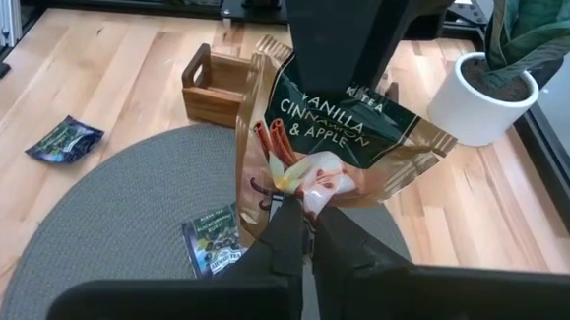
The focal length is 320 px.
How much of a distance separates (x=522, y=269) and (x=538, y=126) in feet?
0.66

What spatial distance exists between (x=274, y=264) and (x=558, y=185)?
44.4 cm

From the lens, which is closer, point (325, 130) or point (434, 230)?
point (325, 130)

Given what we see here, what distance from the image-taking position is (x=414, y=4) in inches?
4.49

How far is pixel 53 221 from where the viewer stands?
0.31 metres

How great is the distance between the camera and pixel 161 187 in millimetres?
341

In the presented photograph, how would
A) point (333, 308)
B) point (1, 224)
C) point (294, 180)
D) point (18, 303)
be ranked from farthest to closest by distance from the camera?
point (1, 224), point (18, 303), point (294, 180), point (333, 308)

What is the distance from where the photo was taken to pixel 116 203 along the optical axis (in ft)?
1.07

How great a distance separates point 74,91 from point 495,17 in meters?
0.51

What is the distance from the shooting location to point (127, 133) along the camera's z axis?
38.1cm

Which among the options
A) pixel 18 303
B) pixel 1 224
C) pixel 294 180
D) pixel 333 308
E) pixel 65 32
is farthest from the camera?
pixel 65 32

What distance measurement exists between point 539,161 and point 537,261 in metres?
0.13

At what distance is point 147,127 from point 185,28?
0.707 feet

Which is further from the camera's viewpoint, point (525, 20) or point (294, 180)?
point (525, 20)

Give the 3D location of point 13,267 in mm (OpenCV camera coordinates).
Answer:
(-251, 99, 281)

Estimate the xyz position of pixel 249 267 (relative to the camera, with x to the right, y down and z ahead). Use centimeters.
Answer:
(-0.7, 2.0, 6.1)

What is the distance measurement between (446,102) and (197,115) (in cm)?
31.0

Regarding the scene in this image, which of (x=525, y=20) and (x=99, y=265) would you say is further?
(x=525, y=20)

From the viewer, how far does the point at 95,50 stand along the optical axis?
46.4 centimetres

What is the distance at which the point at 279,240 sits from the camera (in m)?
0.07

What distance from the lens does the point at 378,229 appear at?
1.102 ft

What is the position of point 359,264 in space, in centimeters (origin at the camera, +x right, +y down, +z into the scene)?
(1.5, 2.1, 6.3)

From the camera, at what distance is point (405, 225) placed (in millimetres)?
344
